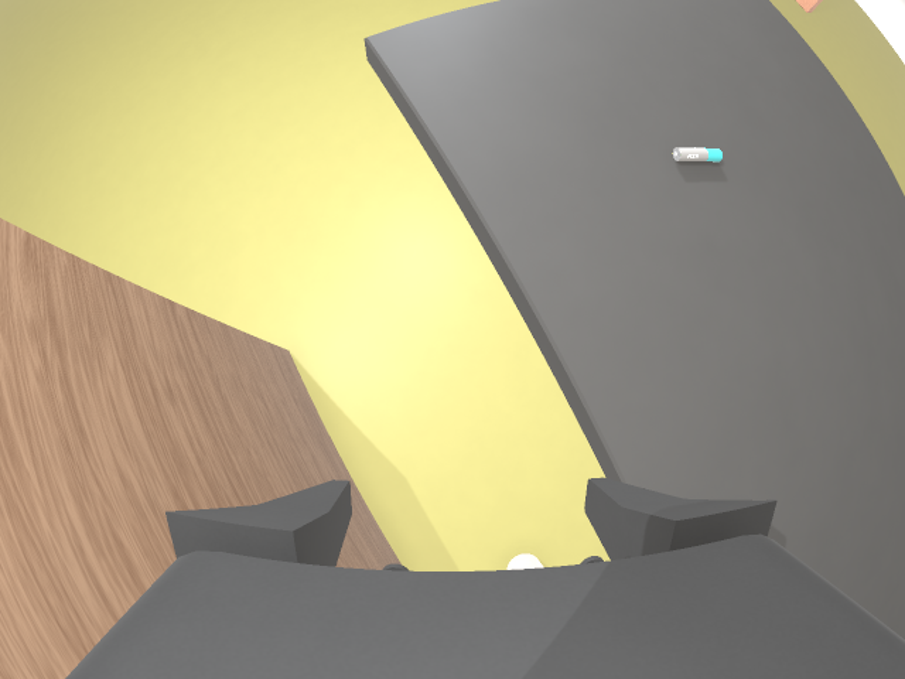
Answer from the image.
**Could you tell me how far to the left or right the battery is from the fingers? Report lengths in millimetres.**
181 to the right

**Sideways and up-down adjustment to point the claw at the spot at pixel (84, 518)? Report lengths in millimetres.**
252 to the left; 80 down

**what in-plane offset gets the end effector aligned with the spot at pixel (610, 201) in the wrist cam view
Report lengths in millimetres.**
103 to the right; 126 up

**Relative to the claw's center line in the wrist camera, how far up or down is the battery? Report lengths in millimetres.**
171 up

**What is the remaining forward travel for the fingers to reach the battery? Report lengths in millimetres. Digits only.**
152

